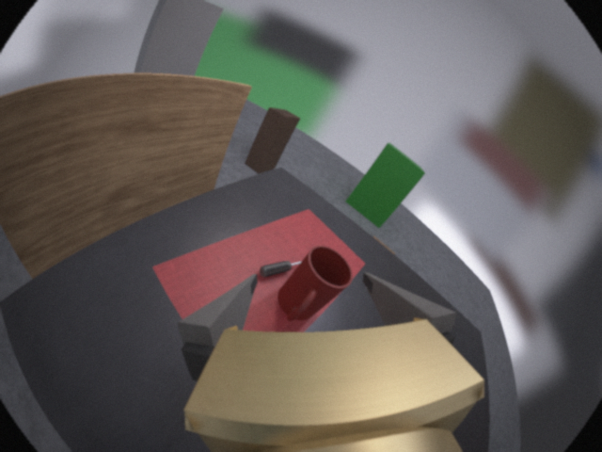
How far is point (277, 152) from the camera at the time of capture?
2321 millimetres

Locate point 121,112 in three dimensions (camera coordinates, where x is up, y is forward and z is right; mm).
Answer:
(267, 332, -422)

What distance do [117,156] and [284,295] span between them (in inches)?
21.39

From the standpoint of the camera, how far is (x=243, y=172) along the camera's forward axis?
2.170 meters

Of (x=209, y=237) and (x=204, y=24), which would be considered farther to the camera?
(x=204, y=24)

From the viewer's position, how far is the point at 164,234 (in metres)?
0.320

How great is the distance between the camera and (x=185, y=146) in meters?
0.610

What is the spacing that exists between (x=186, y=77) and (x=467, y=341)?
1193 mm

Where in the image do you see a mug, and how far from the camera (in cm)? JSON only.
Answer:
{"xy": [309, 280], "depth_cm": 28.3}

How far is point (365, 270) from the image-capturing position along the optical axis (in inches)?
20.72

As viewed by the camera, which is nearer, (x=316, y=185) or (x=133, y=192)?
(x=133, y=192)

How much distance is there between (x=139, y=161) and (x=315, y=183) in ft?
8.162

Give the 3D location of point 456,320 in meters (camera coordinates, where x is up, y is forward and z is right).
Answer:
(-0.333, 0.570, 0.549)

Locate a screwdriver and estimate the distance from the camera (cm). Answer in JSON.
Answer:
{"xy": [276, 268], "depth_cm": 36.8}

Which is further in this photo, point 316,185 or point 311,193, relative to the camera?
point 316,185

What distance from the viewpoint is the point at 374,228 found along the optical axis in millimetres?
2737

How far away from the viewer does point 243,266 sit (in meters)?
0.363

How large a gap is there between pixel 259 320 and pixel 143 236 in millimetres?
237

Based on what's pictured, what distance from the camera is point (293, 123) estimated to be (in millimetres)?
2127
